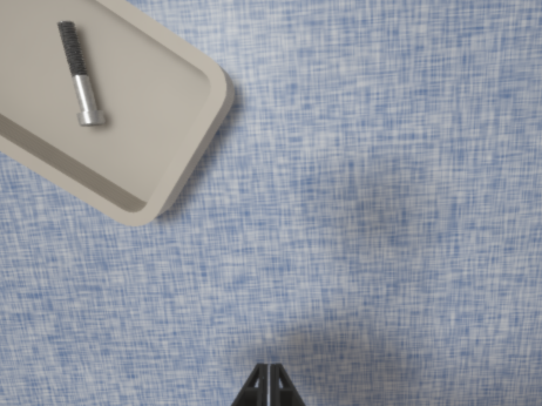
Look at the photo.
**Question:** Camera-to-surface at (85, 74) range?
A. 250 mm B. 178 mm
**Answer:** B

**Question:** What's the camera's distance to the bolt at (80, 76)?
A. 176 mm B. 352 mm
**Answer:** A

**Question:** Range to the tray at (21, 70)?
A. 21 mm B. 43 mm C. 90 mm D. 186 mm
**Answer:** D

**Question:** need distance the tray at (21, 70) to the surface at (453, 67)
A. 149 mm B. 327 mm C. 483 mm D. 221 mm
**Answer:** D

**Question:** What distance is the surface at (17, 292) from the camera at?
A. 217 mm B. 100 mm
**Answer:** A

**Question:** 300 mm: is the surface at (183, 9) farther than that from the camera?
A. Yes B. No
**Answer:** B

